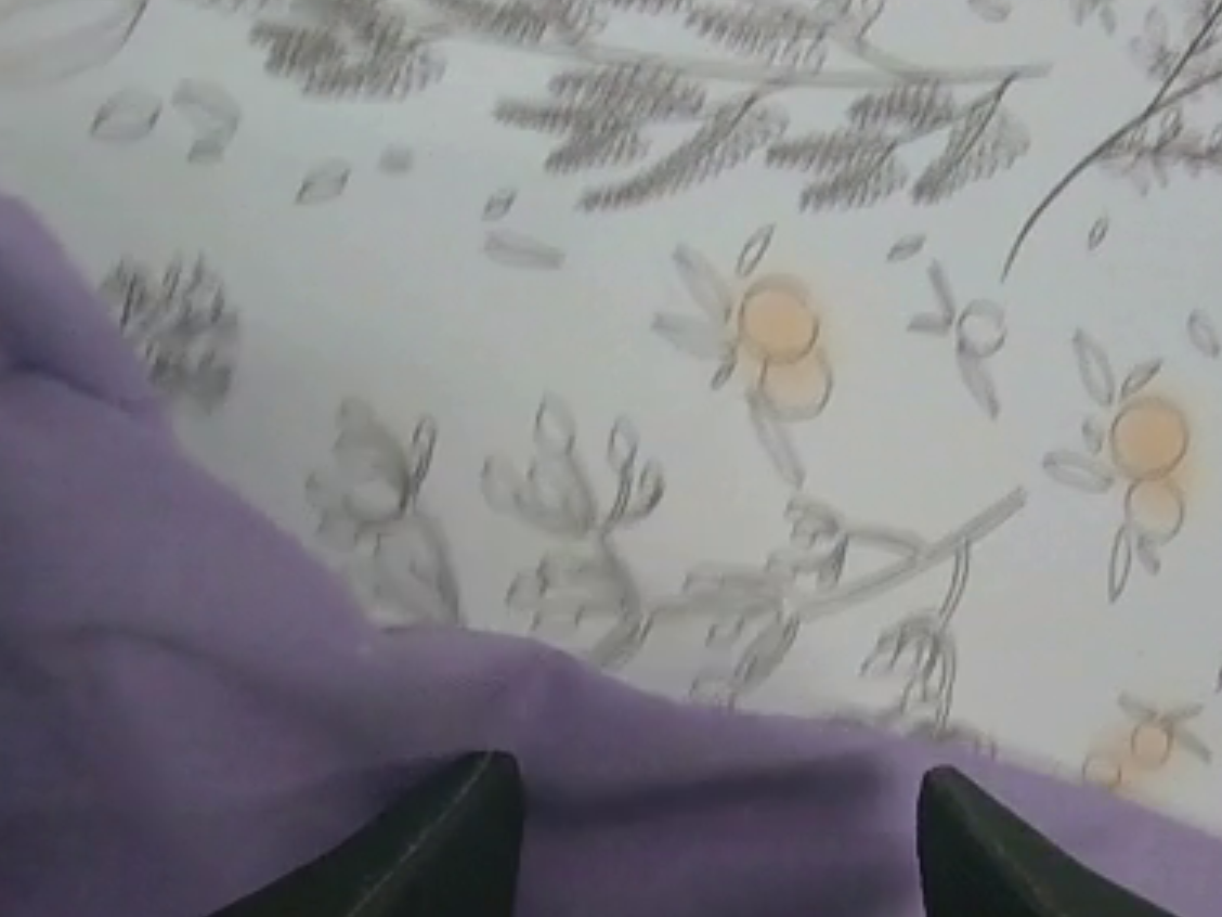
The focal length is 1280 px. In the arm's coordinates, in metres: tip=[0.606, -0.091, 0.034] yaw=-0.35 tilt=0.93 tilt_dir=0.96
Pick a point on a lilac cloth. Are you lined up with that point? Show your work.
Lilac cloth: at (40, 704)
Spot straight below the gripper: (690, 784)
Offset right in the picture: about -0.071 m
Offset up in the picture: about 0.010 m
Picture right, in the arm's axes = (cos(yaw), sin(yaw)) = (cos(-0.35), sin(-0.35)) = (0.939, -0.343)
Picture up, in the arm's axes = (-sin(yaw), cos(yaw)) = (0.343, 0.939)
Move = offset right * picture right + offset up * picture up = -0.071 * (0.939, -0.343) + 0.010 * (0.343, 0.939) = (-0.063, 0.034) m
New position = tip + move = (0.606, -0.091) + (-0.063, 0.034) = (0.543, -0.057) m
Length of the move = sqrt((-0.063)^2 + 0.034^2) = 0.072 m
Lined up (within 0.02 m)? 0.072 >= 0.02, so no
